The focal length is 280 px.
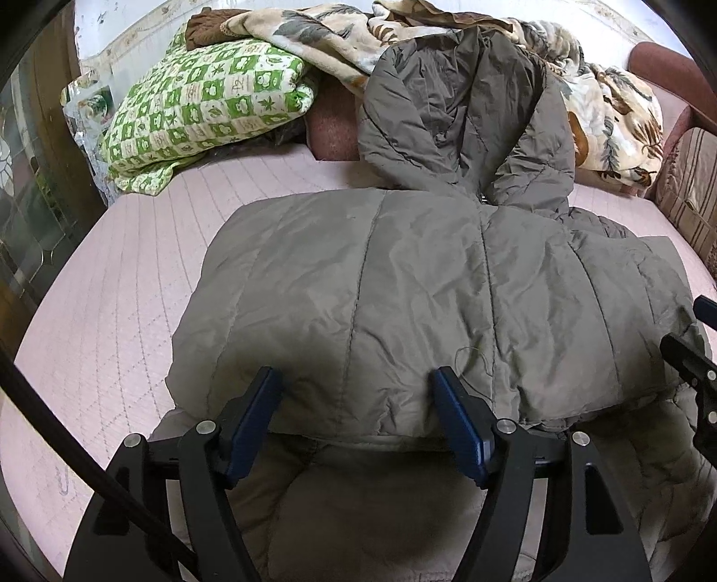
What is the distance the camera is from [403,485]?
10.2 centimetres

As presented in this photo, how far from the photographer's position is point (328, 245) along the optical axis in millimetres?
155

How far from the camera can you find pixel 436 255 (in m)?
0.14

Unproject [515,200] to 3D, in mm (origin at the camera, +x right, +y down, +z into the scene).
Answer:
(164, -102, 240)

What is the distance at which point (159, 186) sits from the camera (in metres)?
0.40

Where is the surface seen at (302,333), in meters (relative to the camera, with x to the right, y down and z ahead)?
(-0.024, 0.015, 0.119)

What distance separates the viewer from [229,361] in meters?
0.12

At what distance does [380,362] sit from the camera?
4.27 inches

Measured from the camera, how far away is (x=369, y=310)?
0.12 m

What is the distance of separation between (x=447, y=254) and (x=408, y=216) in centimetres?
3.9

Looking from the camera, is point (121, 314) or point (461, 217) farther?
point (121, 314)

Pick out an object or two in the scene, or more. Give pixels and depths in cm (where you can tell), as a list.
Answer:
- green checked quilt (202, 103): 30.2 cm
- grey-brown puffy hooded jacket (403, 278): 13.3 cm
- pink quilted bed (112, 291)

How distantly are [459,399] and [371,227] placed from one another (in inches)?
4.35

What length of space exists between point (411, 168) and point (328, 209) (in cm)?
13.0

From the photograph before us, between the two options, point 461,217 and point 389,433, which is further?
point 461,217

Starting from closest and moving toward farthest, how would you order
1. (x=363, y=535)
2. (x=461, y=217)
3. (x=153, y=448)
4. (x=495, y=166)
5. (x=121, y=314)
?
1. (x=153, y=448)
2. (x=363, y=535)
3. (x=461, y=217)
4. (x=121, y=314)
5. (x=495, y=166)

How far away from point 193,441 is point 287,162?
0.46m

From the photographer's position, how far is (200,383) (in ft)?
0.40
